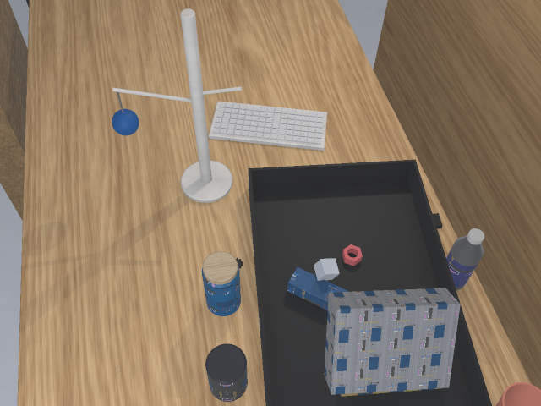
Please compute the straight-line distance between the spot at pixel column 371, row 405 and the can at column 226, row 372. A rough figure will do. Close to 29cm.
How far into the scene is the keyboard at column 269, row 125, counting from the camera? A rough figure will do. That's 149cm.
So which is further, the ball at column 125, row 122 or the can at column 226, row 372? It would be the ball.
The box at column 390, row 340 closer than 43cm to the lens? No
